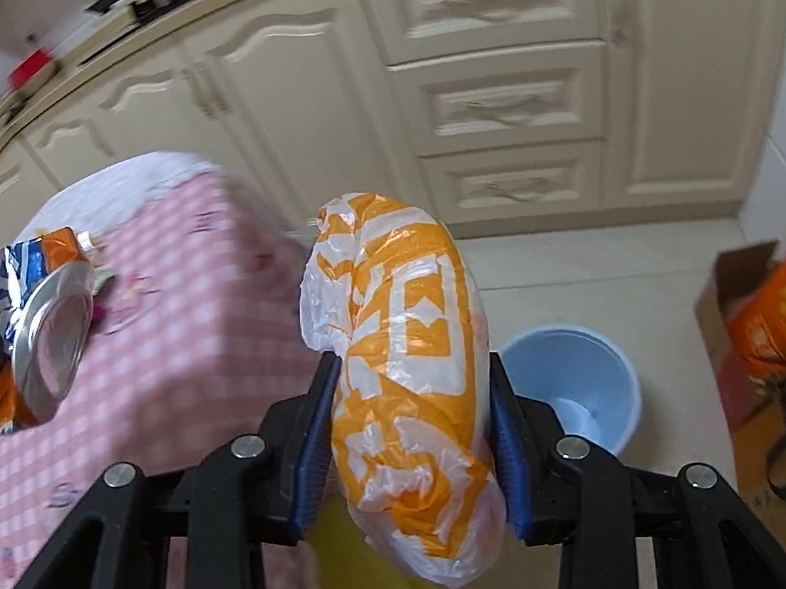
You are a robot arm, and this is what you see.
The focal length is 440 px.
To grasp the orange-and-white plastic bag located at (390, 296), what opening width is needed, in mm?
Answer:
Around 36 mm.
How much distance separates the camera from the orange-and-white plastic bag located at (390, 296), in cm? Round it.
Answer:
Around 11 cm.
